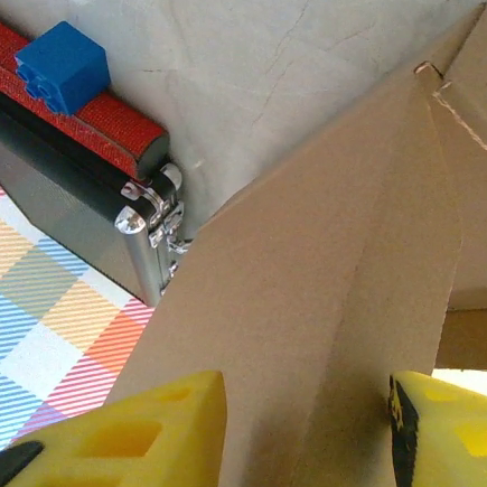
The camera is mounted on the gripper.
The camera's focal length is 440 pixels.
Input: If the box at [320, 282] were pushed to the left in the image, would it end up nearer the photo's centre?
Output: yes
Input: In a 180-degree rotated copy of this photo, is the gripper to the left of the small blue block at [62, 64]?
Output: yes
